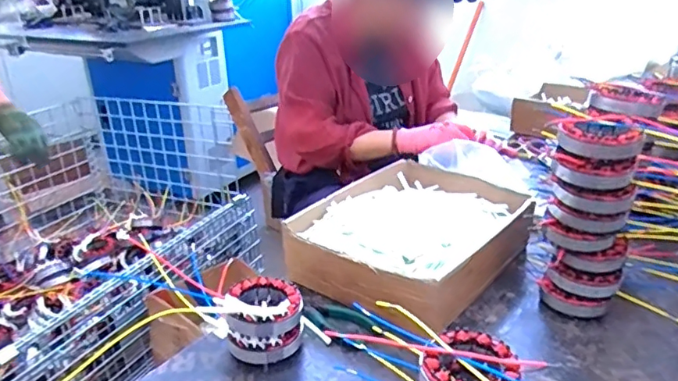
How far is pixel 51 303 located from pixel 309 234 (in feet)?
2.47

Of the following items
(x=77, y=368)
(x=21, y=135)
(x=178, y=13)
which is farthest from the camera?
(x=178, y=13)

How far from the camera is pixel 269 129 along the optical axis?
4.638 ft

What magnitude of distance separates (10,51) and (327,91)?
4.369 feet

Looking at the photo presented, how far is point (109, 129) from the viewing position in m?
1.64

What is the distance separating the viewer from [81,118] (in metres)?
1.61

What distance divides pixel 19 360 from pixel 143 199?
0.78 m

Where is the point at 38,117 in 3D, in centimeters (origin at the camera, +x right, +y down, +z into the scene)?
(-85.5, -20.8, 154.4)

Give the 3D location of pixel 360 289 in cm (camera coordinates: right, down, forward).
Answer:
(2.6, 12.2, 66.8)

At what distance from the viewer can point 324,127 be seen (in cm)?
111.5

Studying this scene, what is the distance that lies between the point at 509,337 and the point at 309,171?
64.3cm

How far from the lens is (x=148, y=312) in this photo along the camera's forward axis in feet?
3.97

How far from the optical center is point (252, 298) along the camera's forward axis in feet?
2.08

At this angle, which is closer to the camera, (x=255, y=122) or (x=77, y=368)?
(x=77, y=368)

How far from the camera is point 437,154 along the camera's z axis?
925 mm

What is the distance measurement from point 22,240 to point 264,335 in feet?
4.13

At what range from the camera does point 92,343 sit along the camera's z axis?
3.681 feet

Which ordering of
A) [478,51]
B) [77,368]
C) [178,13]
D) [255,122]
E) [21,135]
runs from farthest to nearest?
[478,51], [178,13], [255,122], [21,135], [77,368]

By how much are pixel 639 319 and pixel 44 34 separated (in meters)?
1.93

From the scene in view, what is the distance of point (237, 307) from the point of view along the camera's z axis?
58.8 cm

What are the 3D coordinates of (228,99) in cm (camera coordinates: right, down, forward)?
(-27.1, -22.3, 132.9)

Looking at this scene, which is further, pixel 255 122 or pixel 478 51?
pixel 478 51

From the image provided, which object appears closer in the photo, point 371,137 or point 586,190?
point 586,190
